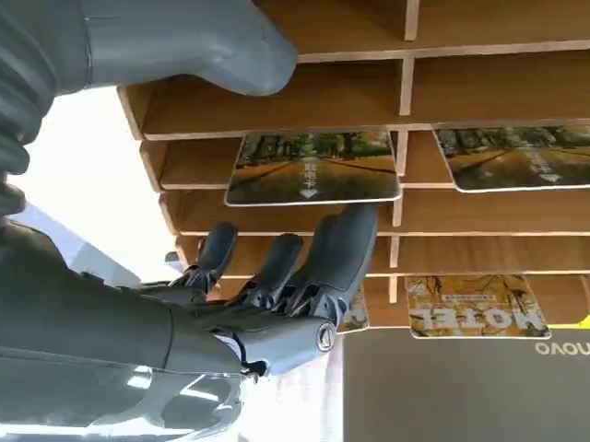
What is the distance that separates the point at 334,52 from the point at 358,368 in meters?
0.25

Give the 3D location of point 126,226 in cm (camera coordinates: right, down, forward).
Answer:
(-18.7, 0.6, 44.5)

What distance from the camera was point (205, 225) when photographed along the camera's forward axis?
0.618 ft

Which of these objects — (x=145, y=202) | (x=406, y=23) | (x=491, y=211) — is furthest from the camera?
(x=145, y=202)

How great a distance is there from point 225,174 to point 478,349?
0.25 metres

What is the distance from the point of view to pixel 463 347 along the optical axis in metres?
0.31

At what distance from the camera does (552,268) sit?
179 mm

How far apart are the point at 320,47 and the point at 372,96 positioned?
3.1 cm

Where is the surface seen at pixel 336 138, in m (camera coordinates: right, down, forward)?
(0.015, -0.030, 0.147)

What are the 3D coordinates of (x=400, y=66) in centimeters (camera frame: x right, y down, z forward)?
(3.7, -5.4, 13.8)

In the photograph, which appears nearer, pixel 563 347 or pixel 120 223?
pixel 563 347

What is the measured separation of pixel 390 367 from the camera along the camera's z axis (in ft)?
1.00

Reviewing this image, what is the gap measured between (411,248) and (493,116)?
73 mm

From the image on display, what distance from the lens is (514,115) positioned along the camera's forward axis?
0.468 feet

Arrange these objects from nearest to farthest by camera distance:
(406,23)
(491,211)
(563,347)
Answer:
(406,23)
(491,211)
(563,347)

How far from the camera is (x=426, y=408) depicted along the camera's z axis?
0.930ft

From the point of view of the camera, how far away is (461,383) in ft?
0.96

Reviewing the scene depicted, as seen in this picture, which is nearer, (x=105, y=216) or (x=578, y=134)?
(x=578, y=134)

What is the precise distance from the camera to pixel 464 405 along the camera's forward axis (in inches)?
11.07

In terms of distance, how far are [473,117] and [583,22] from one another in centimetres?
4.2

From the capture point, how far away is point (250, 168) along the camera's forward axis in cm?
13.7

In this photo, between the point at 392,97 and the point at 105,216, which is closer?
the point at 392,97

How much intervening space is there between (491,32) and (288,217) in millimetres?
107
